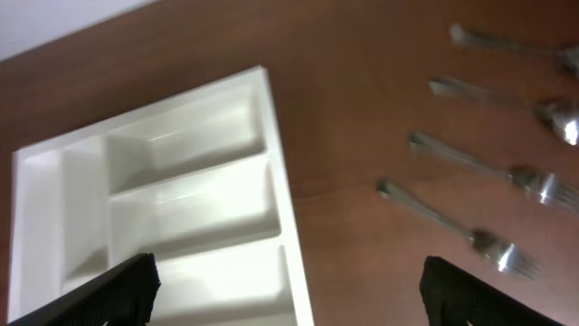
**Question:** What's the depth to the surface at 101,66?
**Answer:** It's 0.532 m away.

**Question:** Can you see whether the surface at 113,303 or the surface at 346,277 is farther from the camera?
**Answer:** The surface at 346,277 is farther.

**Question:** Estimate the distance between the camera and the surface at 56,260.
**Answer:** 0.467 m, roughly.

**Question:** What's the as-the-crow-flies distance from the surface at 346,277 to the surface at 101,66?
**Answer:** approx 0.547 m

